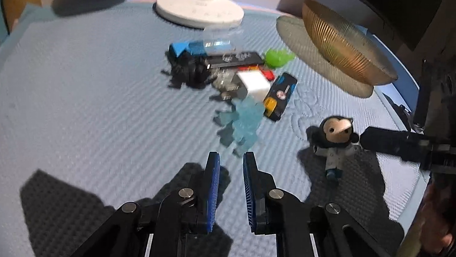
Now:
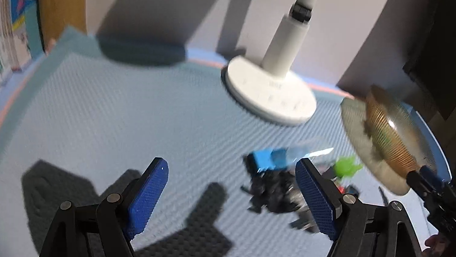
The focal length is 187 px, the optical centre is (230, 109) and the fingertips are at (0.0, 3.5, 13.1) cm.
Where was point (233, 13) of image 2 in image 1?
out of view
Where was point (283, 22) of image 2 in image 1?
out of view
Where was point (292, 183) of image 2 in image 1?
[209, 64]
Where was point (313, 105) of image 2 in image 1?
[240, 14]
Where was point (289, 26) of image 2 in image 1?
out of view
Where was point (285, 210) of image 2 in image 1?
[200, 83]
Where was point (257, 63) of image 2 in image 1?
out of view
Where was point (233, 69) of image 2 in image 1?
out of view
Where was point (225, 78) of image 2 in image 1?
[155, 6]
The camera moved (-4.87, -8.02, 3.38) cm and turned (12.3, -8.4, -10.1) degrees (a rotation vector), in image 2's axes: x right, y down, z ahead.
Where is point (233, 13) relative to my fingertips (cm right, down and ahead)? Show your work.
Same point in image 1: out of view, so can't triangulate
Depth by eye ~ 30.0 cm
Right of the camera ~ 0.5 cm
Down from the camera ~ -17.0 cm
Offset = (right, down, depth) - fingertips = (0.5, -17.0, 30.0) - (0.0, 3.5, 13.1) = (0.5, -20.5, 16.9) cm
Between the fingers? no
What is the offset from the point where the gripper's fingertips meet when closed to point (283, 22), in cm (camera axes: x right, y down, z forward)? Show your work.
Same point in image 1: out of view, so can't triangulate
Depth by eye ~ 25.6 cm
Right of the camera ~ 8.1 cm
Down from the camera ~ -13.3 cm
Offset = (right, down, depth) - fingertips = (8.1, -13.3, 25.6) - (0.0, 3.5, 13.1) = (8.1, -16.8, 12.5) cm
Between the fingers? no
